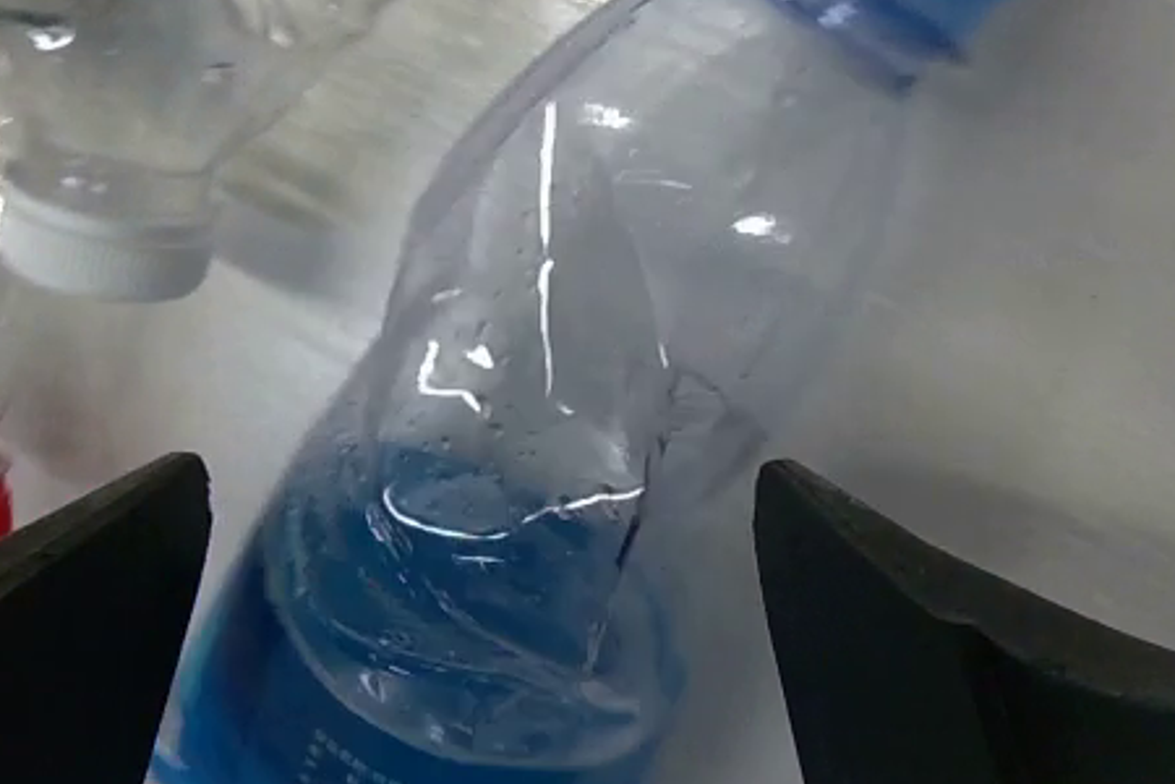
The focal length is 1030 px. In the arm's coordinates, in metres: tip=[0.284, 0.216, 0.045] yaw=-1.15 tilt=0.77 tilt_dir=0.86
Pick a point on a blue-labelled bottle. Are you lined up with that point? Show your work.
Blue-labelled bottle: pixel (432, 683)
Spot straight below the gripper: (476, 482)
Gap right in the image ≈ 0.002 m
Gap up in the image ≈ -0.022 m
Image right, in the arm's axes = (cos(yaw), sin(yaw)) = (cos(-1.15), sin(-1.15)) = (0.408, -0.913)
Image up, in the arm's axes = (-sin(yaw), cos(yaw)) = (0.913, 0.408)
Move = gap right × image right + gap up × image up = 0.002 × (0.408, -0.913) + (-0.022) × (0.913, 0.408) = (-0.019, -0.011) m
Target = tip + move = (0.284, 0.216) + (-0.019, -0.011) = (0.265, 0.205) m
Distance to move = √((-0.019)² + (-0.011)²) = 0.022 m
Lined up (within 0.02 m)? 0.022 ≥ 0.02, so no
